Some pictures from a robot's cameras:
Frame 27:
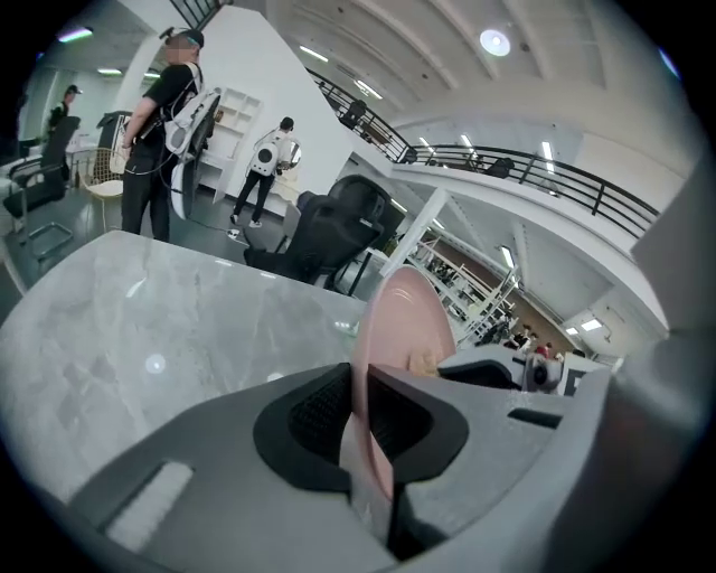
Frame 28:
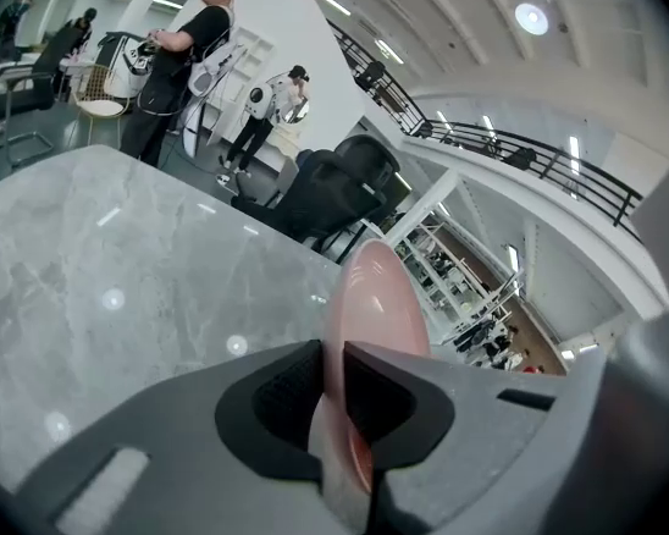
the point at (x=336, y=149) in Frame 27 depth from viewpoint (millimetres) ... 2730
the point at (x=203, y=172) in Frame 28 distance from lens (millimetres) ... 1676
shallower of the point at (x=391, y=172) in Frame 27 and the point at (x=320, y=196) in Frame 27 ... point at (x=320, y=196) in Frame 27
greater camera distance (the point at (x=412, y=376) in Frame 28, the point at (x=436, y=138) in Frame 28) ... point at (x=436, y=138) in Frame 28
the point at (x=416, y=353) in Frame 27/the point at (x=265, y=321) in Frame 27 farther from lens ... point at (x=265, y=321) in Frame 27
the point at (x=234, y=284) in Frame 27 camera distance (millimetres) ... 384
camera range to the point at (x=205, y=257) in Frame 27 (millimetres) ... 383
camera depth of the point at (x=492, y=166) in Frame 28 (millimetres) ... 2160
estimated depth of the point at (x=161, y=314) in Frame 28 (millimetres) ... 199
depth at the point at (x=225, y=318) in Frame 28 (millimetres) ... 270
